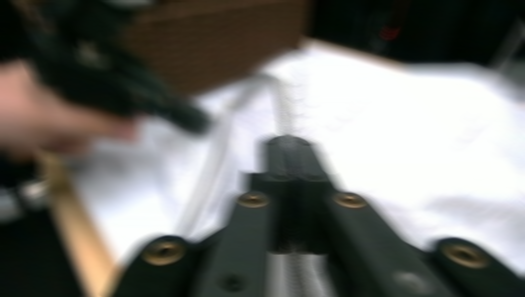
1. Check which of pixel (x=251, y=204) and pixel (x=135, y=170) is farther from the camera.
pixel (x=135, y=170)
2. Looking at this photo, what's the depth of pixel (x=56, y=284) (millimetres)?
191 mm
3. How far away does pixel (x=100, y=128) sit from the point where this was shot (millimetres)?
211 mm
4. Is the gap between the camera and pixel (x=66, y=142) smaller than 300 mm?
yes
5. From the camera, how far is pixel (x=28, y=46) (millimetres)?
201 mm
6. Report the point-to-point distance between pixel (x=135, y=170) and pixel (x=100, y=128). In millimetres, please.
74 mm
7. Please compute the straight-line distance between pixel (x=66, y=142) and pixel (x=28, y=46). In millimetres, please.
76 mm
